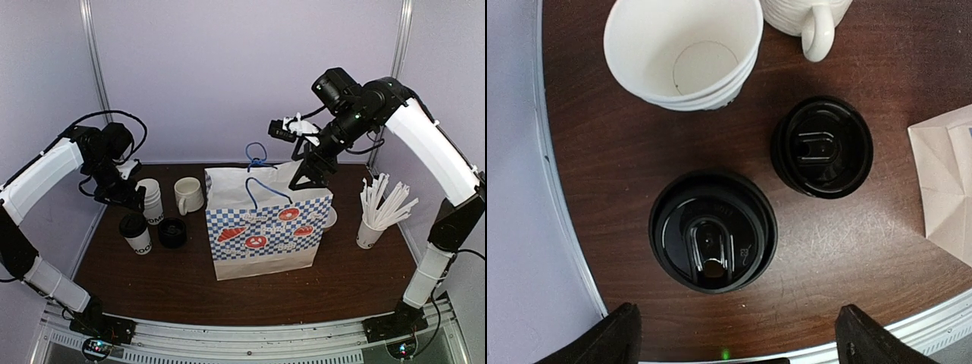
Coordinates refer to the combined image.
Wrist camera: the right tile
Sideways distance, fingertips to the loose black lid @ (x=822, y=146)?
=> 2.9in to the right
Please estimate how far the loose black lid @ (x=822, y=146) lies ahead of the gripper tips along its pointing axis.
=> 6.0in
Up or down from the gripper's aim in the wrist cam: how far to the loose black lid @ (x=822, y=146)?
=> 1.3in up
